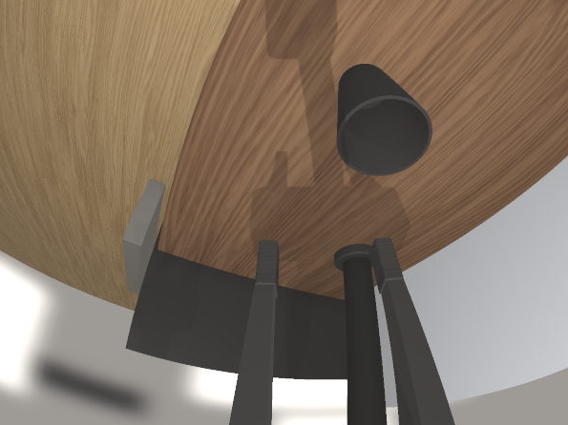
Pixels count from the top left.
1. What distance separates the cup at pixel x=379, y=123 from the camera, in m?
0.255 m.
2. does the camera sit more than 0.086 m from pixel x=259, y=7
Yes.
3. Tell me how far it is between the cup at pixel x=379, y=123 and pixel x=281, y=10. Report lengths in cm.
14.9 cm.
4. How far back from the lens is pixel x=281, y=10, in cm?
19.7 cm.
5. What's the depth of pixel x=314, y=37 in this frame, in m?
0.217 m.
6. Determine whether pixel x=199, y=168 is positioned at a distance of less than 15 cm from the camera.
No.
